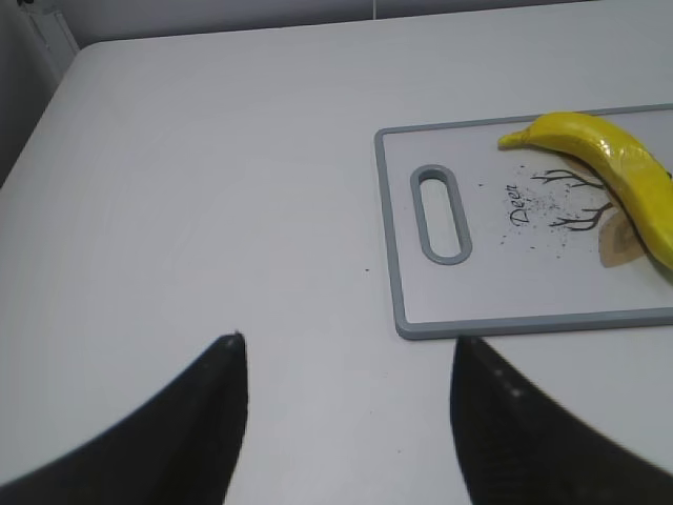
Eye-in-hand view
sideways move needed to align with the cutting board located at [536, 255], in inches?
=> Looks like 5.9 inches right.
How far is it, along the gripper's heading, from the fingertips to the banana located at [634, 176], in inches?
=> The banana located at [634, 176]: 11.8 inches.
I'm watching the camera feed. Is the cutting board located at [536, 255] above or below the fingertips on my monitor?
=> In the shot, the cutting board located at [536, 255] is above the fingertips.
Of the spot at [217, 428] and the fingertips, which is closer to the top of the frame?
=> The fingertips are nearer the top of the frame than the spot at [217, 428].
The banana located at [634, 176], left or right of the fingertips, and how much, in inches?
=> It's 9.0 inches right.
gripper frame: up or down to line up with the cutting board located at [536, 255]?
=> Shift down.
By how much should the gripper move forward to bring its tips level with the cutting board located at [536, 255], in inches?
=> About 10.7 inches, forward only.
